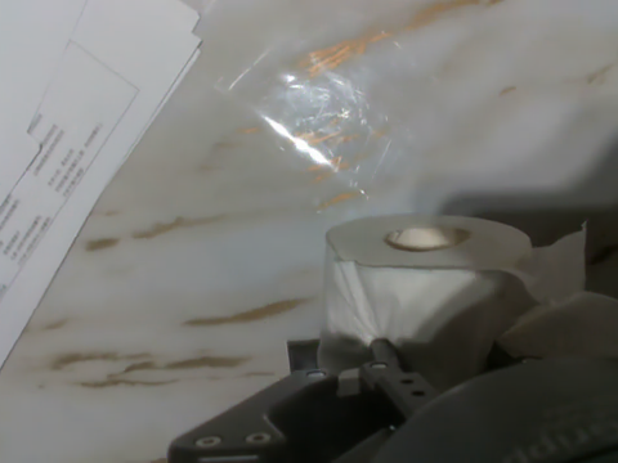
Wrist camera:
Depth comparison of point 435,304 and point 7,290: the farther is point 7,290.
In this image, the depth of point 165,423 is roughly 351 millimeters.
The depth of point 505,148 is 307 millimeters.
In this image, the depth of point 442,66 is roughly 306 millimeters.
From the lens, point 448,125 is about 310 millimeters away.
The distance of point 165,423 from point 7,290 is about 121 millimeters.
